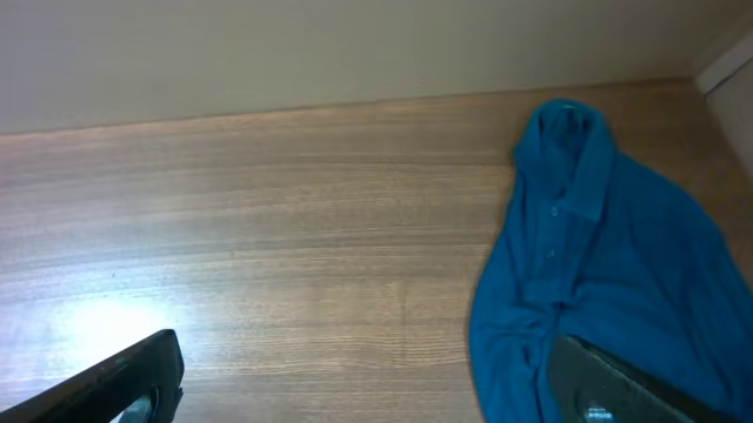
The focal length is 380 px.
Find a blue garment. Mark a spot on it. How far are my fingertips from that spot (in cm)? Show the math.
Where the fingertips would meet: pixel (371, 350), depth ≈ 9.5 cm
Blue garment: pixel (610, 272), depth ≈ 45.0 cm
Ahead = object depth − fingertip depth = 45.0 − 9.5 = 35.5 cm
Right of the fingertips ≈ 28.3 cm
Down from the fingertips ≈ 3.8 cm
Distance = √(ahead² + right² + down²) = √(35.5² + 28.3² + 3.8²) = 45.6 cm
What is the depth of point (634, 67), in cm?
56.4
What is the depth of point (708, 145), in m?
0.542
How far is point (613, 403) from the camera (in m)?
0.072
